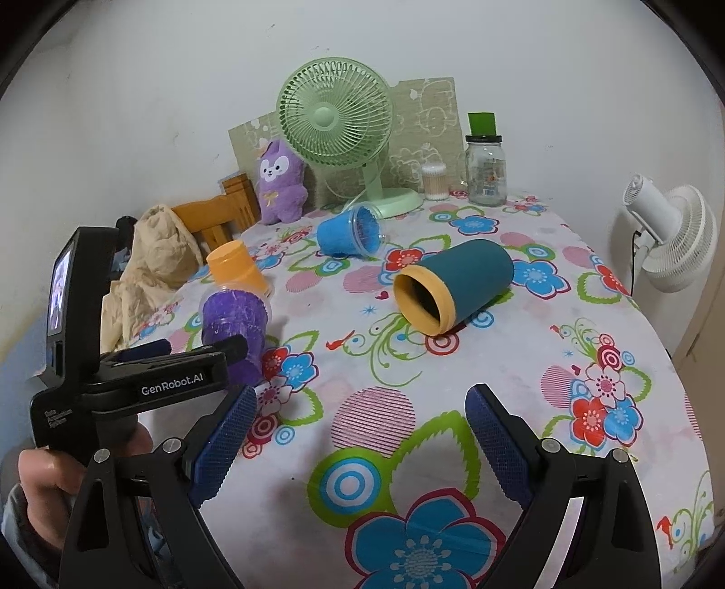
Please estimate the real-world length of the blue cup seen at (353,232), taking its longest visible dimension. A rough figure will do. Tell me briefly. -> I'd put the blue cup seen at (353,232) at 94 mm.
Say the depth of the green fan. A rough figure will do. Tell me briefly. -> It's 358 mm away.
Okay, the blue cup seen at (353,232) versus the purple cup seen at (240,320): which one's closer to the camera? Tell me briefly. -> That's the purple cup.
